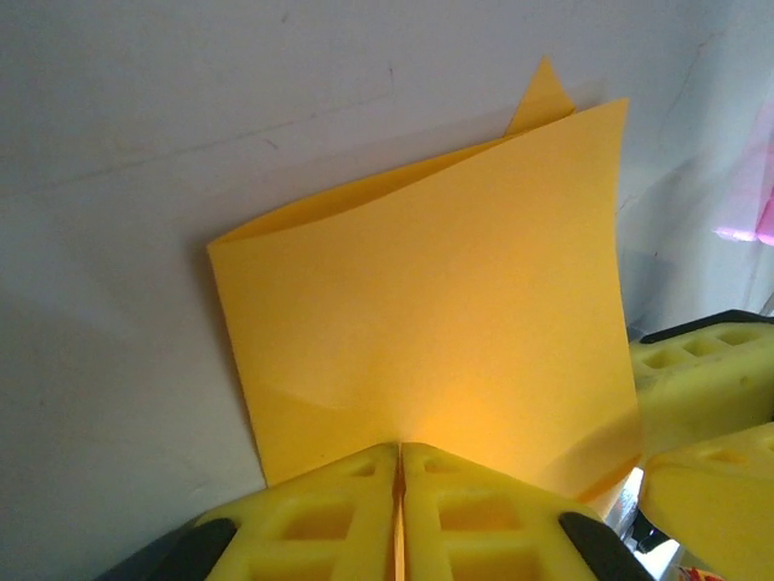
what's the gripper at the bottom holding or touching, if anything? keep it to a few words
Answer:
folded orange-yellow paper
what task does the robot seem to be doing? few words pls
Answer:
folding or handling a sheet
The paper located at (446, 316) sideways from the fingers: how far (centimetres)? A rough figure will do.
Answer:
right by 1
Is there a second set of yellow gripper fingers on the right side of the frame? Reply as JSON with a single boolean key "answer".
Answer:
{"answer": true}
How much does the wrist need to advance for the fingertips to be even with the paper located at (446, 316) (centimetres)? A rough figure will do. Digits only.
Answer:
1
